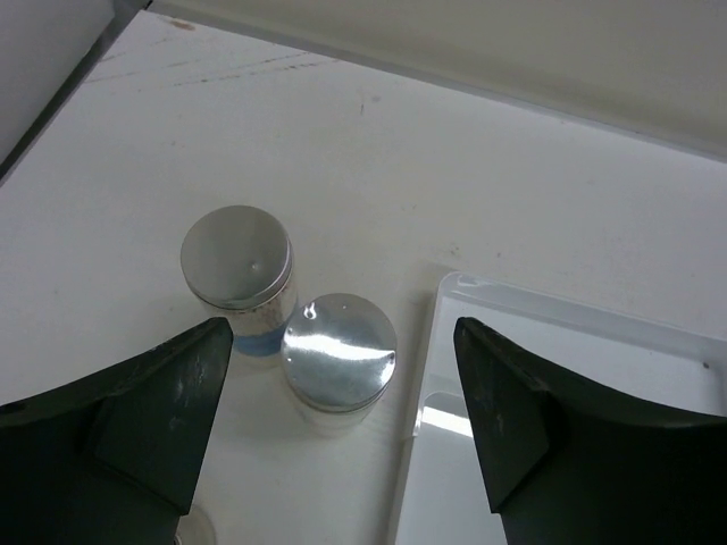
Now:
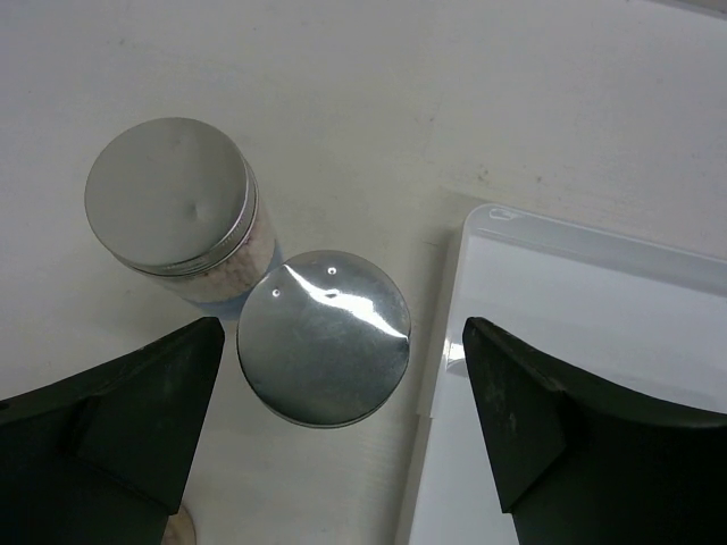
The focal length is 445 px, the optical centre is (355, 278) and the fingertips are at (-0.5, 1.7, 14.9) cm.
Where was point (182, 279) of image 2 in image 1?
[237, 313]
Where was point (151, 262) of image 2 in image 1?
[219, 297]
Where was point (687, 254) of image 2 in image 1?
[611, 313]
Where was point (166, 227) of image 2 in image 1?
[232, 276]
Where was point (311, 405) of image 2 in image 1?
[330, 393]
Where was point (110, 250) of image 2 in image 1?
[193, 288]
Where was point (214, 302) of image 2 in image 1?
[251, 336]
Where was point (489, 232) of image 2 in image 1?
[459, 294]
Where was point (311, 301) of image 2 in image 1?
[331, 324]
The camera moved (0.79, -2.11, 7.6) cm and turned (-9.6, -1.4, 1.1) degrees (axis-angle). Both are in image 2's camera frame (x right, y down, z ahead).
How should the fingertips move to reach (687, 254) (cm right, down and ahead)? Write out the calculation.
Same point in image 1: (611, 313)
Lens distortion: small
Corrected for the turn = (611, 313) rotated by (9.6, 1.4, -1.1) degrees = (626, 233)
Disparity in x = 626 - 687 = -61 px
Pixels from centre = 626 - 355 = 271 px
Depth = (focal length · move right - pixels from centre · move ahead) / disparity = (445 · 0.79 - 271 · 7.6) / (-61) = (351.55 - 2059.6) / (-61) = -1708.05 / (-61) = 28.0 cm
Right of the camera ≈ 21.3 cm
Down from the camera ≈ -1.5 cm
From the fingertips = (right, down, depth) - fingertips = (21.3, -1.5, 28.0) - (-0.5, 1.7, 14.9) = (21.8, -3.2, 13.1) cm
Between the fingers? no
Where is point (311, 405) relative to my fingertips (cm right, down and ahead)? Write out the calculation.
Same point in image 1: (330, 393)
Lens distortion: small
Corrected for the turn = (330, 393) rotated by (9.6, 1.4, -1.1) degrees = (343, 316)
Disparity in y = 316 - 405 = -89 px
Pixels from centre = 316 - 278 = 38 px
Depth = (focal length · move down - pixels from centre · move ahead) / disparity = (445 · (-2.11) - 38 · 7.6) / (-89) = (-938.95 - 288.8) / (-89) = -1227.75 / (-89) = 13.8 cm
Right of the camera = (x - centre x) · depth / focal length = (311 - 355) · 13.8 / 445 = -1.4 cm
Down from the camera = (y - centre y) · depth / focal length = (405 - 278) · 13.8 / 445 = 3.9 cm
From the fingertips = (right, down, depth) - fingertips = (-1.4, 3.9, 13.8) - (-0.5, 1.7, 14.9) = (-0.9, 2.2, -1.1) cm
Between the fingers? maybe
